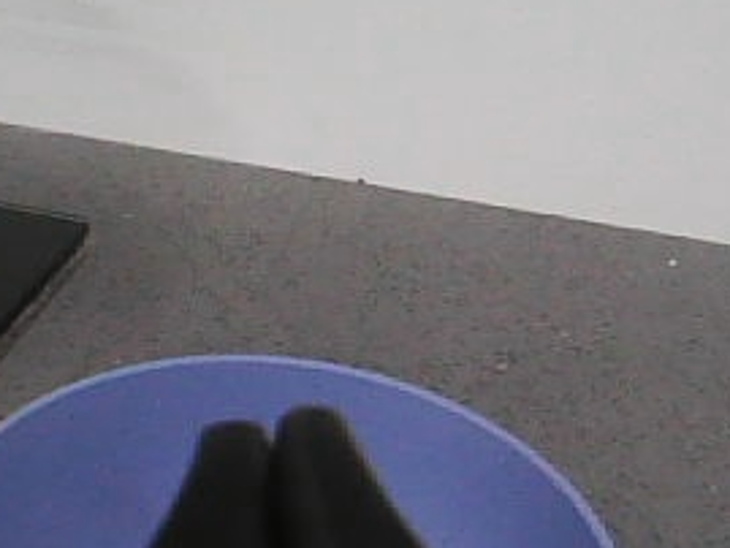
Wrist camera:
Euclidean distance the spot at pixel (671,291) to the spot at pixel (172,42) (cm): 25.9
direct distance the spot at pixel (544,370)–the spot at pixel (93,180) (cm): 23.1
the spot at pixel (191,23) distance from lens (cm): 62.9
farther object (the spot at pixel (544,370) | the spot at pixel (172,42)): spot at pixel (172,42)
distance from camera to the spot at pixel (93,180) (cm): 60.9
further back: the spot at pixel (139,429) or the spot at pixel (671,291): spot at pixel (671,291)
